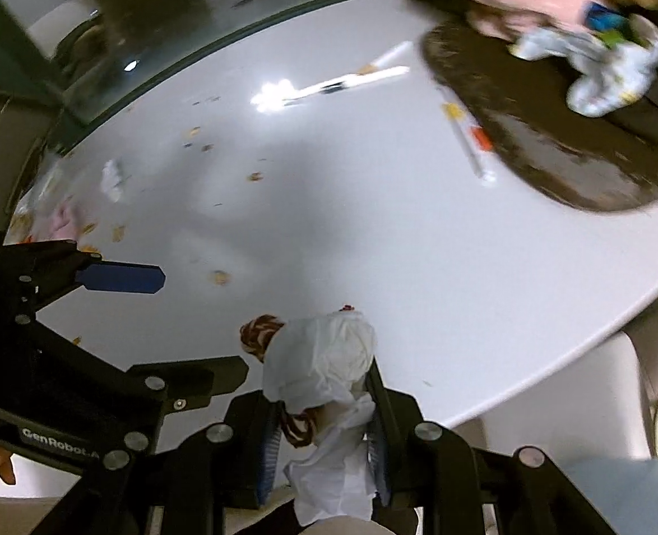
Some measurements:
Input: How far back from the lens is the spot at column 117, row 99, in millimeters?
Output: Close to 621mm.
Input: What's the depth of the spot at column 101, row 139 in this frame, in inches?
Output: Close to 23.4in.
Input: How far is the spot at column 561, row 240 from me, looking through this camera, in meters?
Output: Approximately 0.271m.
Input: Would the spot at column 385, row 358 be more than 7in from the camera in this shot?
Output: yes
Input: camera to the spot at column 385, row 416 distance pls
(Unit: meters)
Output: 0.083m from the camera.
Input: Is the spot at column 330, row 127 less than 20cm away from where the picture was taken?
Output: no
